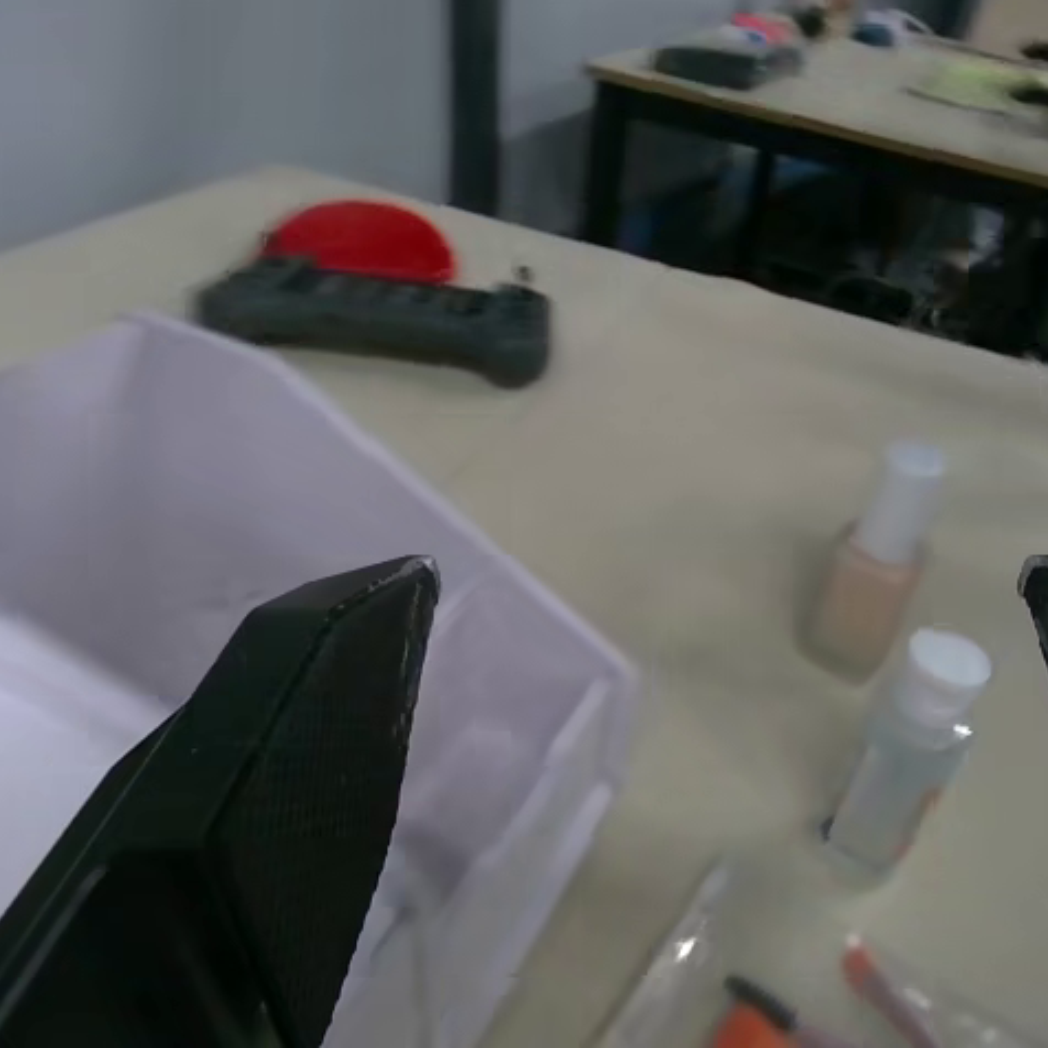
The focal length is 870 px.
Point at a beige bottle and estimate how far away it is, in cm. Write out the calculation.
Position in the image: (875, 573)
Edges: (842, 544), (918, 572)
Span in the image = √((918 - 842)² + (572 - 544)²) = 81 px
Physical span ≈ 3.3 cm
Depth = focal length · physical span / span in the image = 870 · 3.3 / 81 = 35.4 cm
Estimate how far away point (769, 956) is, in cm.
26.7
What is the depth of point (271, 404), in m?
0.261
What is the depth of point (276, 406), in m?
0.261
